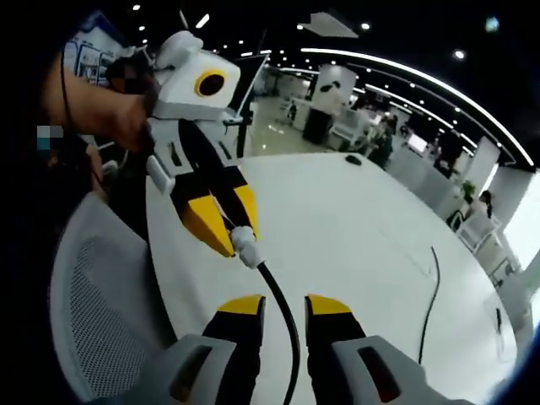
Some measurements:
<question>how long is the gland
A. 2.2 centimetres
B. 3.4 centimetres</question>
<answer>B</answer>
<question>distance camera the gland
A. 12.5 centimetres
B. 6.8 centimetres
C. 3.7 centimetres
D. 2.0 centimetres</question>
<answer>A</answer>
